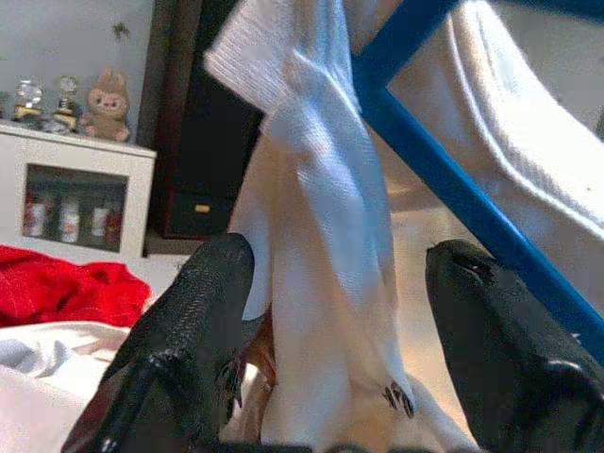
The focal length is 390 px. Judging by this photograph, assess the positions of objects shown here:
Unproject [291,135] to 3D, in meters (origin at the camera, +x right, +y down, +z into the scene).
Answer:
(-0.003, -0.019, 0.083)

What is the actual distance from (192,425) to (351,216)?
52mm

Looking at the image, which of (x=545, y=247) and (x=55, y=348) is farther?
(x=55, y=348)

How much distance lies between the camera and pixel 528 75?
98 mm

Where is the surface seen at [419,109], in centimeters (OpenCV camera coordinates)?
(2.8, -2.8, 9.2)

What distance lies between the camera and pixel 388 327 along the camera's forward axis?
0.10 meters

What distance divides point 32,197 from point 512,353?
1215 mm

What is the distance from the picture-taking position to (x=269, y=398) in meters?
0.13

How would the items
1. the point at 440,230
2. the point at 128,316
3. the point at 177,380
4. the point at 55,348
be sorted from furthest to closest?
the point at 128,316 > the point at 55,348 > the point at 440,230 > the point at 177,380

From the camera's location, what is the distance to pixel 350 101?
3.24 inches

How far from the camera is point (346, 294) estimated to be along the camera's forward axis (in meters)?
0.10

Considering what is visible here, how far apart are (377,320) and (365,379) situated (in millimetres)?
29

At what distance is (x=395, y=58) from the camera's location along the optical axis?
0.08m

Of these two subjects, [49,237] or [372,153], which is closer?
[372,153]

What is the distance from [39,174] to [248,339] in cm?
107.0

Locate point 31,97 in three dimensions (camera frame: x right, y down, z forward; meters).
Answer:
(-0.785, -0.368, 1.101)

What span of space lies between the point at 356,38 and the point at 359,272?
53 millimetres

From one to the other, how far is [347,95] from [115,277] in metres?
0.64

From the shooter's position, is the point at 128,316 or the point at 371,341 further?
the point at 128,316

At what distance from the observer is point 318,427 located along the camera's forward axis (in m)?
0.13

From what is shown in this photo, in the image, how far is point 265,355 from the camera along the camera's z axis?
124 millimetres

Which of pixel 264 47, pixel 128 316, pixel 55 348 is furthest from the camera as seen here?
pixel 128 316

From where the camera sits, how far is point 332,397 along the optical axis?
123 mm
